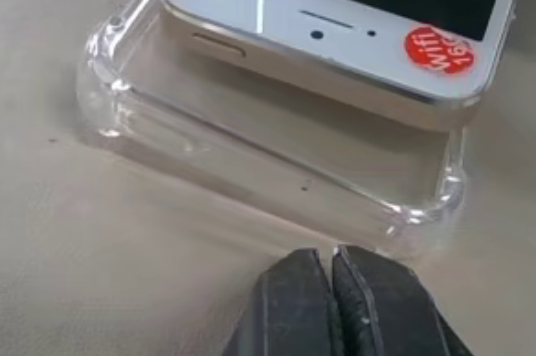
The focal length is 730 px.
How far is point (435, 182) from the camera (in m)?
0.12
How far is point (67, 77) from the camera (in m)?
0.12
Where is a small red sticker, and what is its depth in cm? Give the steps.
Location: (437, 50)
Endpoints: (404, 40), (472, 62)
Apparent size = √((472 - 404)² + (62 - 40)²) = 71 px
Actual size ≈ 1.1 cm
Depth = focal length × actual size / apparent size = 730 × 1.1 / 71 = 11.3 cm
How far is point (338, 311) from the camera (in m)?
0.08
